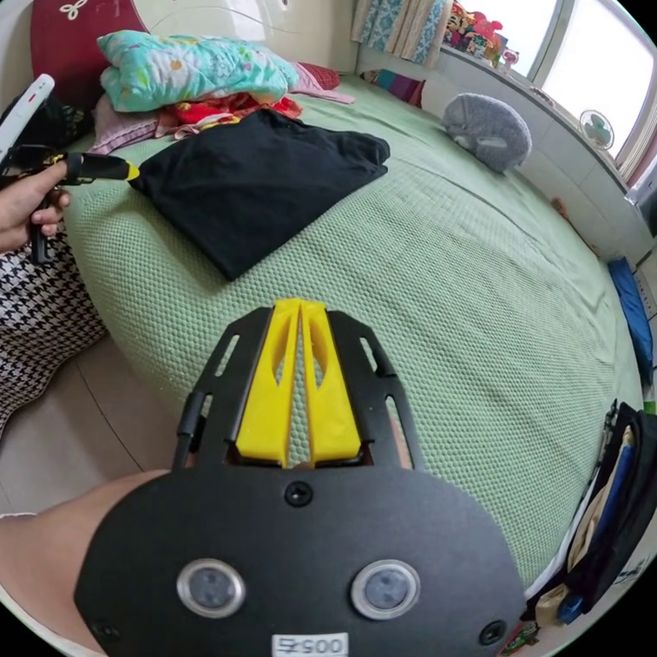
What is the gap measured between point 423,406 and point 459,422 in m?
0.050

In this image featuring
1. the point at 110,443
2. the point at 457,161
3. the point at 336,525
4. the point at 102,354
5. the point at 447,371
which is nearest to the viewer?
the point at 336,525

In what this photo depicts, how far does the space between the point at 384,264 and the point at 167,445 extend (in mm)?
706

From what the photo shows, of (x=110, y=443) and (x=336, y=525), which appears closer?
(x=336, y=525)

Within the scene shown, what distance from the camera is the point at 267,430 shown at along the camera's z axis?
0.065m

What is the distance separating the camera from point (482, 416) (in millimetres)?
249

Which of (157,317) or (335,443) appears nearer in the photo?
(335,443)

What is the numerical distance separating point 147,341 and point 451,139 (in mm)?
1326

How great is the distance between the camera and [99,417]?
49.6 centimetres

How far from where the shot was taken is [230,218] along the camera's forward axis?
26.3 cm

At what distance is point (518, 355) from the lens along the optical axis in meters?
0.299

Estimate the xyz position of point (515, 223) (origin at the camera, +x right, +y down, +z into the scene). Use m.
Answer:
(0.534, -0.277, 0.531)

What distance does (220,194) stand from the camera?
0.265 metres

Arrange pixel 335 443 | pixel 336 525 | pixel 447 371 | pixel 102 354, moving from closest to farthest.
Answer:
pixel 336 525 < pixel 335 443 < pixel 447 371 < pixel 102 354

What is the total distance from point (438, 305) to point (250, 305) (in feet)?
0.773

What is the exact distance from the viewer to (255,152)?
311mm

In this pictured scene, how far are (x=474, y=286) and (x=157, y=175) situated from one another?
0.517 metres

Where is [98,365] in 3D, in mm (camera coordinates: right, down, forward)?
(-728, 140, 548)

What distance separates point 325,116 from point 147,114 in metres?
0.519

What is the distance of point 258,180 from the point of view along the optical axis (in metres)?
0.284

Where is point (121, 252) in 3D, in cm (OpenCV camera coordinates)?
(-27.4, -9.6, 23.6)

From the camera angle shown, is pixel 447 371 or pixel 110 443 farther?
pixel 110 443

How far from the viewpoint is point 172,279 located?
242 mm
